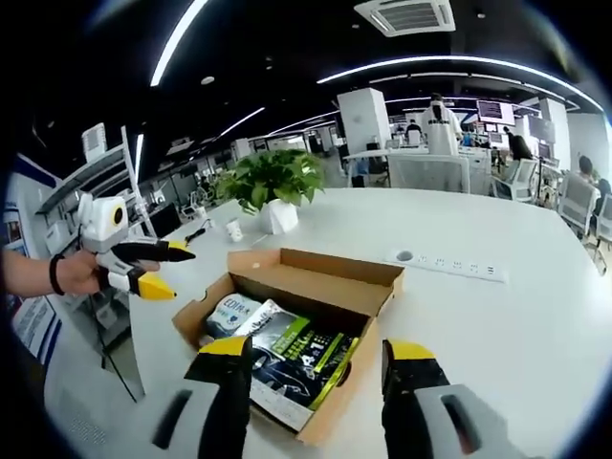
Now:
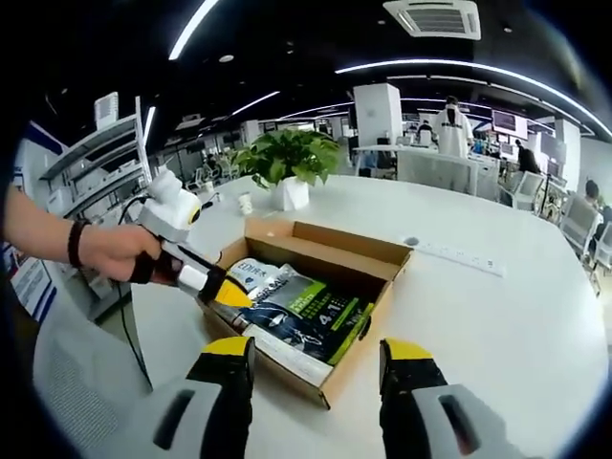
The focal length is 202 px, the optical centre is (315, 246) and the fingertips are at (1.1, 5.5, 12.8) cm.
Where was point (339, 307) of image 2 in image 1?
[323, 346]
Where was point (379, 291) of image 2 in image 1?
[363, 325]
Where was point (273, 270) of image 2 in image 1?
[257, 306]
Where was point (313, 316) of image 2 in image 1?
[295, 357]
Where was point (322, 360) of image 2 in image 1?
[304, 404]
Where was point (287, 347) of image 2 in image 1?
[269, 391]
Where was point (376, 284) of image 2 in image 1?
[360, 319]
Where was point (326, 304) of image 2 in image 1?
[309, 343]
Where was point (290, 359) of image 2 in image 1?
[272, 402]
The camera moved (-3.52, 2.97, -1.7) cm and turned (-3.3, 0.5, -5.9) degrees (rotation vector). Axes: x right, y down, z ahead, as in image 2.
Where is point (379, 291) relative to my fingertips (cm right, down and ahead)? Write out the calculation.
Match in image 1: (363, 325)
Lens distortion: small
Without the rotation = (363, 325) rotated by (3.3, -0.5, 5.9) degrees = (353, 316)
Parallax in x = 353 - 379 = -26 px
Pixels from centre = 353 - 315 = 38 px
Depth = (focal length × move right - pixels from centre × move ahead) / parallax = (202 × (-3.52) - 38 × (-1.7)) / (-26) = (-711.04 - (-64.6)) / (-26) = -646.44 / (-26) = 24.9 cm
Right of the camera ≈ 8.2 cm
Down from the camera ≈ 5.8 cm
Offset = (right, down, depth) - fingertips = (8.2, 5.8, 24.9) - (1.1, 5.5, 12.8) = (7.1, 0.3, 12.1) cm
Between the fingers? no
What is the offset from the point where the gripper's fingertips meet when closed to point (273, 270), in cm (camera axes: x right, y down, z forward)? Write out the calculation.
Match in image 1: (257, 306)
Lens distortion: too large to triangulate
Depth ≈ 32.2 cm
Right of the camera = (x - centre x) × depth / focal length = (273 - 315) × 32.2 / 202 = -6.7 cm
Down from the camera = (y - centre y) × depth / focal length = (270 - 246) × 32.2 / 202 = 3.8 cm
Offset = (right, down, depth) - fingertips = (-6.7, 3.8, 32.2) - (1.1, 5.5, 12.8) = (-7.8, -1.7, 19.4) cm
Between the fingers? no
